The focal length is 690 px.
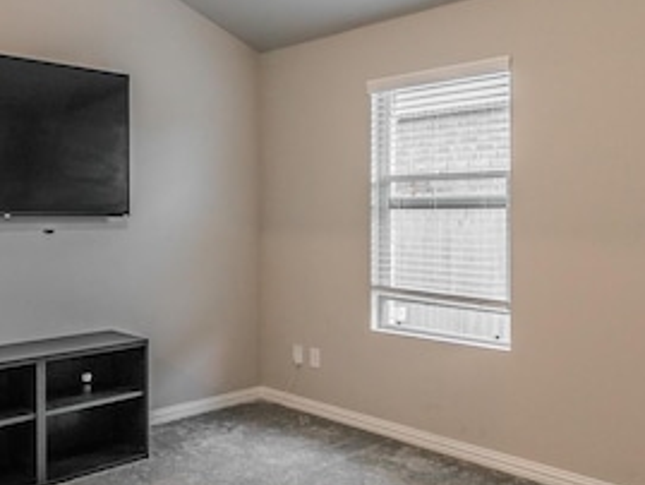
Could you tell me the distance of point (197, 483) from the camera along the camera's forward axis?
3278 millimetres

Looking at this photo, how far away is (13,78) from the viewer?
10.8 ft

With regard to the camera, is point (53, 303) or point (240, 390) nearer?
point (53, 303)

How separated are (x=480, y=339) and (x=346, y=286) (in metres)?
0.92

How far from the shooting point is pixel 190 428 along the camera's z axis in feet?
13.4

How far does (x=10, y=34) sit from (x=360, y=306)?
2429mm

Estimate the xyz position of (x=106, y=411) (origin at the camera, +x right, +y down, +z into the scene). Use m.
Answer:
(-1.17, 0.91, 3.75)

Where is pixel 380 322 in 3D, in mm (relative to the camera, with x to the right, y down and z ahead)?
(338, 471, 4133)

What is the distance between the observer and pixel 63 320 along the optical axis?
12.2ft

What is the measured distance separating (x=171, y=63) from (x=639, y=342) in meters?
2.97

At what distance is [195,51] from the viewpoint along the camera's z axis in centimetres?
429

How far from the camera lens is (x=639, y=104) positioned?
9.80 ft

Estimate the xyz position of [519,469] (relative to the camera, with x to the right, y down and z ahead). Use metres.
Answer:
(0.95, 1.09, 3.41)

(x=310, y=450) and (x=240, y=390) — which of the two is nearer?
(x=310, y=450)

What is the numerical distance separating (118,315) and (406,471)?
5.95ft

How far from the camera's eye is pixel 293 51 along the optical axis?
176 inches

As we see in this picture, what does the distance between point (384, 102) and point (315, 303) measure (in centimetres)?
134

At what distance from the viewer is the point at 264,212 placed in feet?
15.5

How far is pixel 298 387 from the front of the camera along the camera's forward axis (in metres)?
4.55

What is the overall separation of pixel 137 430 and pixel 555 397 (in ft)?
6.91
